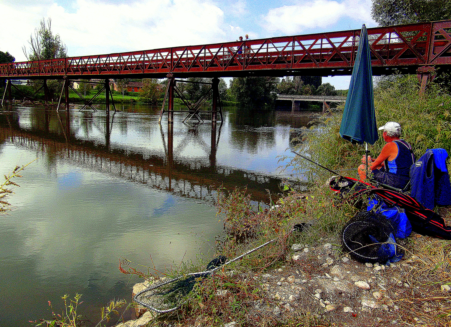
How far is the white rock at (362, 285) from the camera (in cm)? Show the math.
Opposite edges: (354, 282), (369, 288)
Physical size ≈ 16.1 cm
Size in pixels = √((369 - 354)² + (288 - 282)²) = 16 px
Focal length ≈ 310 px
Depth = focal length × physical size / size in pixels = 310 × 16.1 / 16 = 311.9 cm
